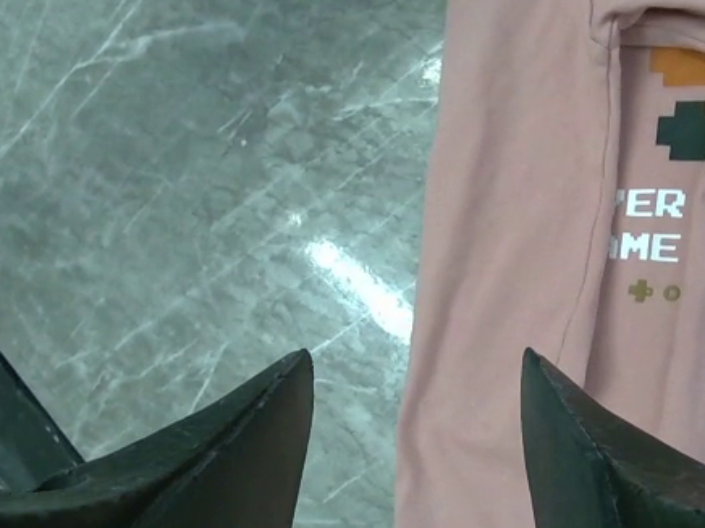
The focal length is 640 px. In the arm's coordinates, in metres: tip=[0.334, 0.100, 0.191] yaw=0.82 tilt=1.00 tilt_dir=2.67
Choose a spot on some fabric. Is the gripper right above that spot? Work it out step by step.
Fabric: pixel (684, 183)
Where the gripper would land: (573, 348)
Offset right in the image ≈ 0.054 m
Offset up in the image ≈ 0.076 m
Image right, in the arm's axes = (cos(yaw), sin(yaw)) = (cos(0.82), sin(0.82)) = (0.682, 0.731)
Image up, in the arm's axes = (-sin(yaw), cos(yaw)) = (-0.731, 0.682)
Move = offset right · image right + offset up · image up = 0.054 · (0.682, 0.731) + 0.076 · (-0.731, 0.682) = (-0.019, 0.091) m
New position = tip + move = (0.334, 0.100) + (-0.019, 0.091) = (0.315, 0.191) m
Distance to move = √((-0.019)² + 0.091²) = 0.093 m
Lined up (within 0.02 m)? 0.093 ≥ 0.02, so no
